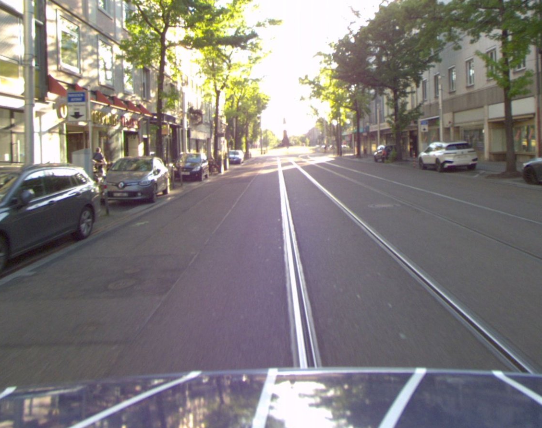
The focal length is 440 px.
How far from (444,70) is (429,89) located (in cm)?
378

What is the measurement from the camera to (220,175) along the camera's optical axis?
28.3 metres

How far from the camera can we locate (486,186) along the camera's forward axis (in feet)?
54.0

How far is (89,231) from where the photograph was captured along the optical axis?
8534mm

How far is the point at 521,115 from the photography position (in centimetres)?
2454

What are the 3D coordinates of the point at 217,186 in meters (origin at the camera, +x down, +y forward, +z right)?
(-1.34, 19.83, -2.42)

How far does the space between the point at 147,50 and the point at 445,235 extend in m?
15.5

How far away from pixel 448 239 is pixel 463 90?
28.1 m

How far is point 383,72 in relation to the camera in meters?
33.5

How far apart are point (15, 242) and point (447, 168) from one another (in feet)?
70.5

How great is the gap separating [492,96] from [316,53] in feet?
88.7

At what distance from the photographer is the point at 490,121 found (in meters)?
28.0

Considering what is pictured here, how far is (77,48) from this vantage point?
18856mm

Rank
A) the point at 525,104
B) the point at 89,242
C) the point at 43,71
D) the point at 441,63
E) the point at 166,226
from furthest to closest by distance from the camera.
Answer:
the point at 441,63 → the point at 525,104 → the point at 43,71 → the point at 166,226 → the point at 89,242

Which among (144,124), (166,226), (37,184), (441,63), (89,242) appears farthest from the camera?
(441,63)

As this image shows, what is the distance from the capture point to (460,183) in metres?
17.8

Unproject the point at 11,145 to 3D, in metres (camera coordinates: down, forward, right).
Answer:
(-2.64, 16.23, -9.72)

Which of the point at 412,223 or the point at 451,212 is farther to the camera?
the point at 451,212

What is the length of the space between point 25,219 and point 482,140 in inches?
1381

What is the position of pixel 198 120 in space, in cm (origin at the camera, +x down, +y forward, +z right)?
(-992, 4477, -760)

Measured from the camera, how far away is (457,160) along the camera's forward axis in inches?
901

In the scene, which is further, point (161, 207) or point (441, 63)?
point (441, 63)

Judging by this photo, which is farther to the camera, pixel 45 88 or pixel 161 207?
pixel 45 88
